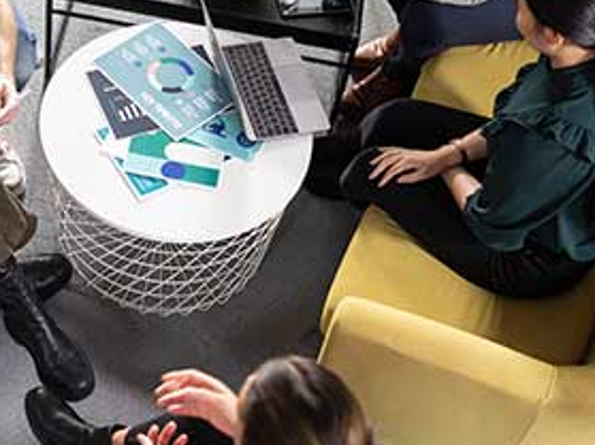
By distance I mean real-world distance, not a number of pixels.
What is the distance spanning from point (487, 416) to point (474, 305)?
314 mm

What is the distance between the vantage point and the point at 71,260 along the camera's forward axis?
3048 millimetres

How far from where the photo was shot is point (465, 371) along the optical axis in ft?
7.71

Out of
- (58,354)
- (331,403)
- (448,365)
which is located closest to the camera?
(331,403)

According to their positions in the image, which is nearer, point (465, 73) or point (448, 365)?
point (448, 365)

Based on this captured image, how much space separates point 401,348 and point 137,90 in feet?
3.02

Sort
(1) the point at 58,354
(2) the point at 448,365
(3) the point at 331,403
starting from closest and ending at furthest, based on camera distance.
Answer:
(3) the point at 331,403 → (2) the point at 448,365 → (1) the point at 58,354

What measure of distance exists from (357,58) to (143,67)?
2.77 feet

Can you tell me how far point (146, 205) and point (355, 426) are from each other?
1068mm

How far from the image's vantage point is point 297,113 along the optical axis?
2.82 metres

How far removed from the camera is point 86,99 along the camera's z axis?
2.77m

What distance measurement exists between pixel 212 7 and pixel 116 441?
113 cm

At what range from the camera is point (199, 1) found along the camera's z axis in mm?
3006

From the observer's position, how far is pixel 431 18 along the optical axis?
3088mm

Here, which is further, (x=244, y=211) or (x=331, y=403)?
(x=244, y=211)

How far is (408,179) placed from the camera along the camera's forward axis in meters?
2.76

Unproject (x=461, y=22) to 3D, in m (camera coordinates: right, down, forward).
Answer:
(0.41, -0.51, 3.08)

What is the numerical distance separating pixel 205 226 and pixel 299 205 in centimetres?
72

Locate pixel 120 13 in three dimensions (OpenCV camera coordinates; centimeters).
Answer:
(-54, -64, 362)

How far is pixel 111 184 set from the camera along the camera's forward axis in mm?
2643

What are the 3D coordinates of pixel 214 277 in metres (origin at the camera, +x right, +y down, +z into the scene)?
(-0.21, 0.14, 3.00)

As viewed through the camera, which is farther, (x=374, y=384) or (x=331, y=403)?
(x=374, y=384)

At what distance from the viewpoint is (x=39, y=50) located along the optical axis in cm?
348
